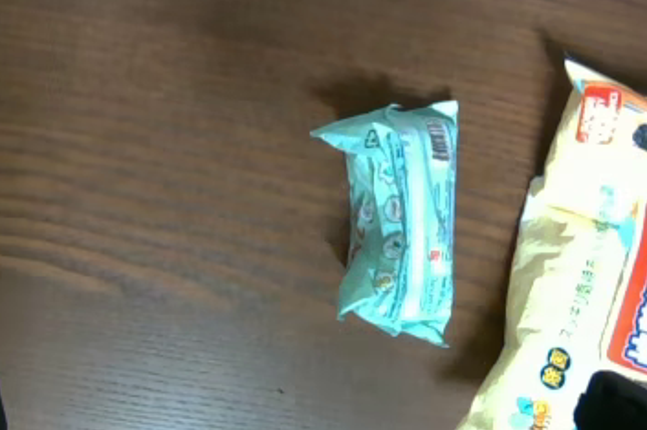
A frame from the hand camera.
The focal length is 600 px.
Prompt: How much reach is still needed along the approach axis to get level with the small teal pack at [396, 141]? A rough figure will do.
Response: 19cm

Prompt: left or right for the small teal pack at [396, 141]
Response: right

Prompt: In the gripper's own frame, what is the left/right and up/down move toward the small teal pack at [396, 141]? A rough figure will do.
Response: right 5cm / down 3cm

